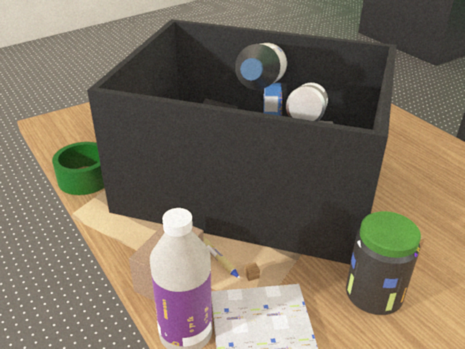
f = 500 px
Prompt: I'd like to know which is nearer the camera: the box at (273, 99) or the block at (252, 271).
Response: the block

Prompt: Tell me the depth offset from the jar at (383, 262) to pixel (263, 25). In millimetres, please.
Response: ~3229 mm

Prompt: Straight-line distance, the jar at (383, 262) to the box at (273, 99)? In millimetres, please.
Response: ~337 mm

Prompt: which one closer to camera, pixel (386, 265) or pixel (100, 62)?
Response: pixel (386, 265)

